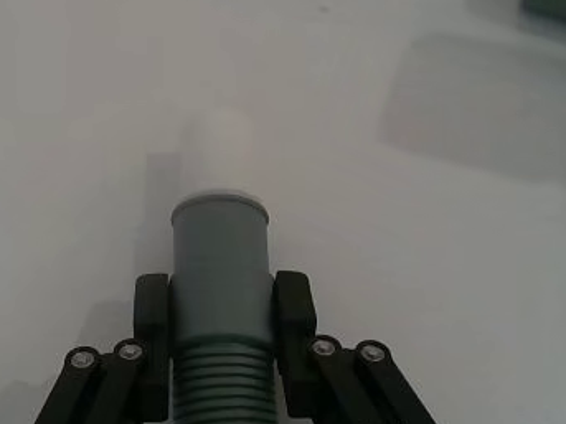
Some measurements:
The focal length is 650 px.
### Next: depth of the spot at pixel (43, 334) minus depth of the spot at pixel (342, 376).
1.7 in

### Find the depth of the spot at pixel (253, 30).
9.2 in

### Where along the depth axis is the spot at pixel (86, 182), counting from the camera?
8.2 in

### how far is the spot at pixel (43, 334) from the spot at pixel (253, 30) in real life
5.0 in

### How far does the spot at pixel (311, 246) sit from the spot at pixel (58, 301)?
3.0 in

